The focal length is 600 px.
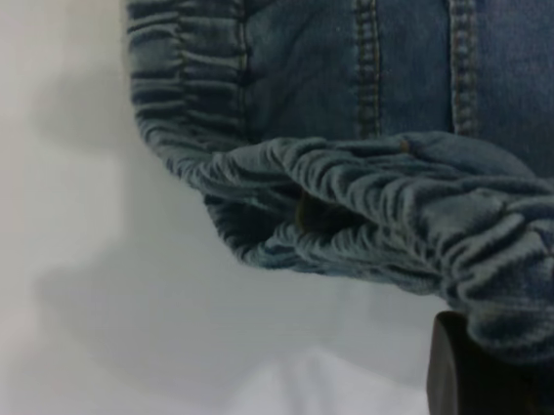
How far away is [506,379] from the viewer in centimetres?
10.0

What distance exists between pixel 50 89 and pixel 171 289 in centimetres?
9.2

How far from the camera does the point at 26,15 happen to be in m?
0.232

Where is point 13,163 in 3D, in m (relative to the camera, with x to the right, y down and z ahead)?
(-0.101, -0.017, 0.233)

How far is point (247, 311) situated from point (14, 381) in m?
0.097

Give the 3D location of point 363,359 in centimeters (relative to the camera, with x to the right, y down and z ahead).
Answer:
(4.0, 6.9, 27.0)

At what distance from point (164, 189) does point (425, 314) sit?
130 millimetres

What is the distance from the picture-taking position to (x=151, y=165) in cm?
24.4

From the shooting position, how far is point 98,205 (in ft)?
0.789

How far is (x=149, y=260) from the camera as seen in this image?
0.247 meters

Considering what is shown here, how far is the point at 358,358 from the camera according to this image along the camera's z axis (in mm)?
270

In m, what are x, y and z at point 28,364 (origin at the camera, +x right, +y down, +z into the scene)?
(-0.099, 0.063, 0.240)

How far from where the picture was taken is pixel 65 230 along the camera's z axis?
0.239 meters

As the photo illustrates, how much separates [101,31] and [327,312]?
150mm

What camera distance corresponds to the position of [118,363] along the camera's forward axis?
247 millimetres

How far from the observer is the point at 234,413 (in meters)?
0.260

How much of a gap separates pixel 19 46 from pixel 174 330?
12.7 centimetres

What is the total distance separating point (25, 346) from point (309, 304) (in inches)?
4.61
